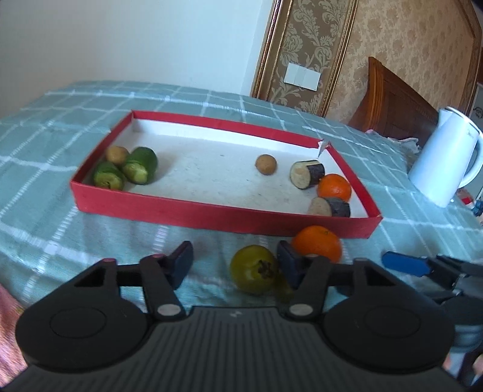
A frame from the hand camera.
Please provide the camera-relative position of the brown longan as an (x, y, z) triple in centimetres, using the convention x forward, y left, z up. [27.4, -3.7, 3.3]
